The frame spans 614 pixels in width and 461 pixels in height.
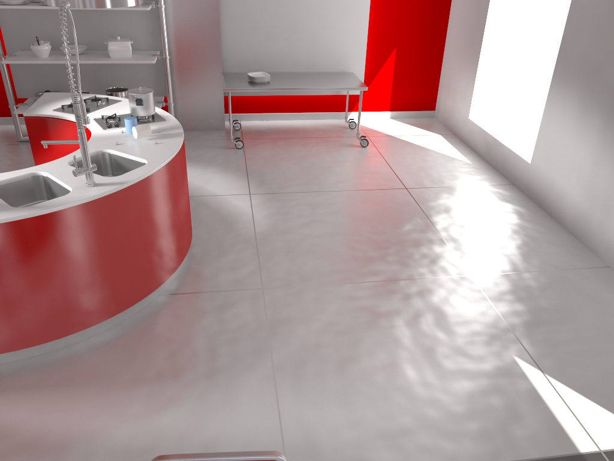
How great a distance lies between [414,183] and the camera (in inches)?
206

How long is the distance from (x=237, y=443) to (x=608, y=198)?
3.21m

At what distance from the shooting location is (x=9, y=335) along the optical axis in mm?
2826

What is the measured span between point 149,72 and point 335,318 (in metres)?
4.10

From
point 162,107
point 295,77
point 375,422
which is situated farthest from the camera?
point 162,107

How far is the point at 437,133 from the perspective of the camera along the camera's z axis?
6.59 metres

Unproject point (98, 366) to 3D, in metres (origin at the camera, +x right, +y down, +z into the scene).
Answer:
(-1.15, 0.75, 2.93)

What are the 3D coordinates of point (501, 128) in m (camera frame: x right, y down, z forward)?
(2.15, -1.13, 5.88)

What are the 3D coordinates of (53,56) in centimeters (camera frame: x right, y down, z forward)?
(-264, -181, 553)

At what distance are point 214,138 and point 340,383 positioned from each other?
401 cm

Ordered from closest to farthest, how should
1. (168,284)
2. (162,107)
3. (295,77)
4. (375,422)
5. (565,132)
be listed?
(375,422), (168,284), (565,132), (295,77), (162,107)

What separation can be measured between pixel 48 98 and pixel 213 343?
2640 millimetres

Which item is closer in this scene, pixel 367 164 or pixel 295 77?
pixel 367 164

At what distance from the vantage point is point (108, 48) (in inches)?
215

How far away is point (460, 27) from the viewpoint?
20.6 feet

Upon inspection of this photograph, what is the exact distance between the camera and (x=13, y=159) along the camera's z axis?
5.45 metres

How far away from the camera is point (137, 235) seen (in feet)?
10.2

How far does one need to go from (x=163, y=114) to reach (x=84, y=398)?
2.19 metres

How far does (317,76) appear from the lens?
612 centimetres

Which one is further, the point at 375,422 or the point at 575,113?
the point at 575,113

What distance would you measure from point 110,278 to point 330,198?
7.67 ft

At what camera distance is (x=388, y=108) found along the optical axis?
7.02 m

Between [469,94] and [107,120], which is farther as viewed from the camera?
[469,94]
